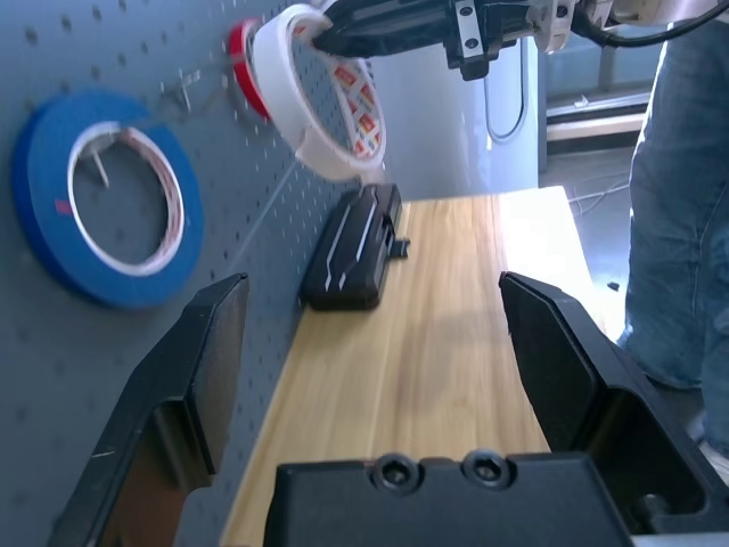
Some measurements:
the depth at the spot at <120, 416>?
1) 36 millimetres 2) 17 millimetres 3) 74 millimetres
3

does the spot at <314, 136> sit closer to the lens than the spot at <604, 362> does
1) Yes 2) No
2

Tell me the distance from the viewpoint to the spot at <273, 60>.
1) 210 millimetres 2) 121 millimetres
1

